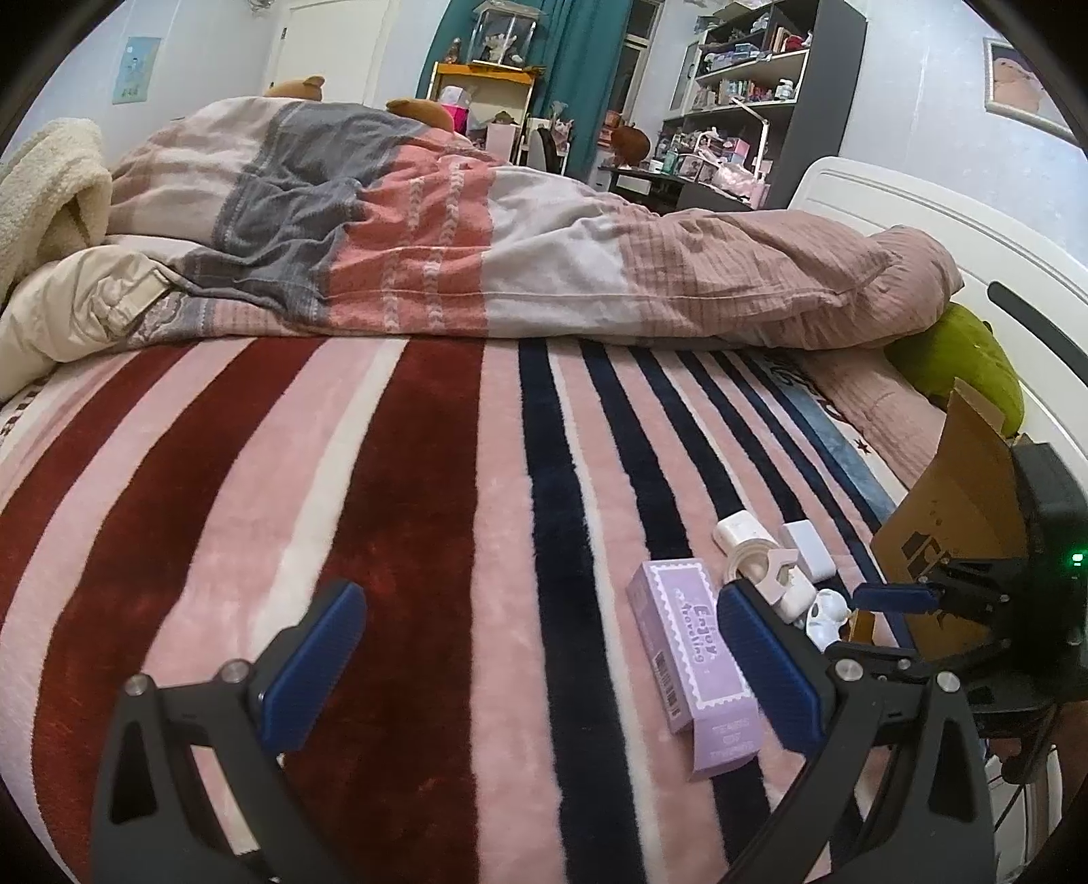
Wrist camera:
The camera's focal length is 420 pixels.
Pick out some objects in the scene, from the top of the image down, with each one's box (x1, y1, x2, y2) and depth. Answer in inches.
1. striped blanket: [109, 98, 962, 350]; 12.7 in
2. striped blanket: [0, 337, 893, 884]; 5.7 in
3. pink pillow: [792, 348, 945, 489]; 17.4 in
4. white plastic device: [713, 511, 817, 623]; 8.9 in
5. white plastic device: [779, 520, 837, 583]; 9.8 in
6. purple box: [628, 559, 762, 779]; 5.8 in
7. white plastic device: [805, 590, 850, 652]; 7.9 in

